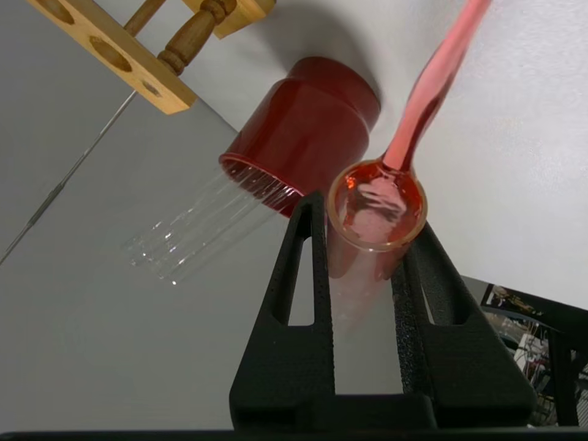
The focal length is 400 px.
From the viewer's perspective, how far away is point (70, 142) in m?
0.383

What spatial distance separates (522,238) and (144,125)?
0.382m

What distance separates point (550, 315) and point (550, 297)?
0.674 metres

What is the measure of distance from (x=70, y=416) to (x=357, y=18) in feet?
1.499

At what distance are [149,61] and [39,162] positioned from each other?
0.238 metres

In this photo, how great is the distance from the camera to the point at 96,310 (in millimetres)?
420

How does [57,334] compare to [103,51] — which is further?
[57,334]

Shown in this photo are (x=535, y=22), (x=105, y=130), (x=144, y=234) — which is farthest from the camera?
(x=144, y=234)

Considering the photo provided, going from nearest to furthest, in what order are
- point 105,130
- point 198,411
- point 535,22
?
point 535,22, point 105,130, point 198,411

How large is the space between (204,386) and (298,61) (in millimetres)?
412

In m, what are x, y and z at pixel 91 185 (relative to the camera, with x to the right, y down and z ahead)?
(-0.197, -0.034, 0.400)

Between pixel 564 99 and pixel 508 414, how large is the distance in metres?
0.182

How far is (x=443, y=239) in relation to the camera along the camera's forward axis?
0.433 meters

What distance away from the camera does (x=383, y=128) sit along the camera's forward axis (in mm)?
299

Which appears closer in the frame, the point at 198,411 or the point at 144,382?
the point at 144,382

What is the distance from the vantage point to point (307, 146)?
0.768ft

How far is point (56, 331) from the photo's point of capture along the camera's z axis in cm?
40.2

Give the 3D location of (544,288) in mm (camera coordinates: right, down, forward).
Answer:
(264, 72, 395)

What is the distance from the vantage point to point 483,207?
0.323 metres

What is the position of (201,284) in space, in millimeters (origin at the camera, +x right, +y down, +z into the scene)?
(-110, 77, 486)

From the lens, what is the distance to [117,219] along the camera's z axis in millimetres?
420

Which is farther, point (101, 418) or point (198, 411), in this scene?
point (198, 411)

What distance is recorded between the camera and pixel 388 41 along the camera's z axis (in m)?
0.218
